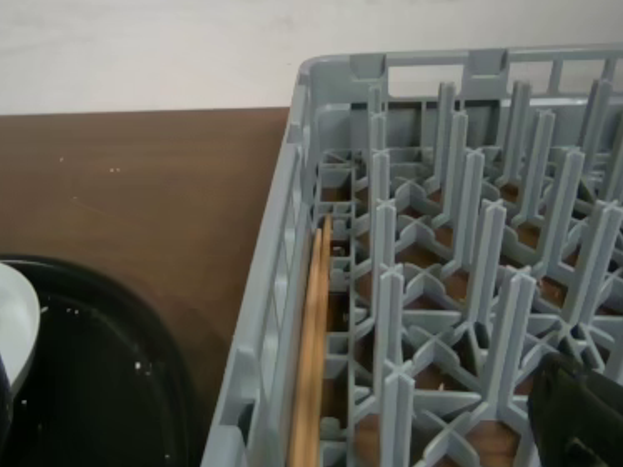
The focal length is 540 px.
**Question:** In image terms, is the plate at (2, 312) left of the end effector? (Y/N)
**Answer:** Y

**Question:** Along the direction of approach, how far does the plate at (2, 312) lie ahead of the tips?
**Answer:** About 205 millimetres

